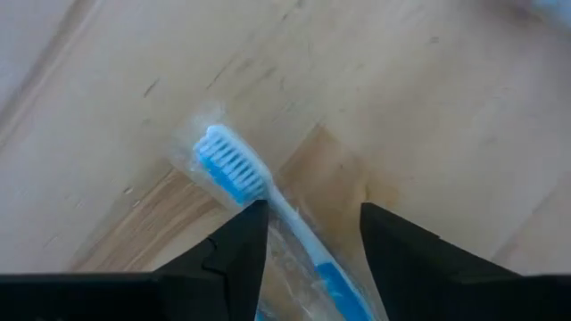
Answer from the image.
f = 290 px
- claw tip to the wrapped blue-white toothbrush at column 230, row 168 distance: 3.6 cm
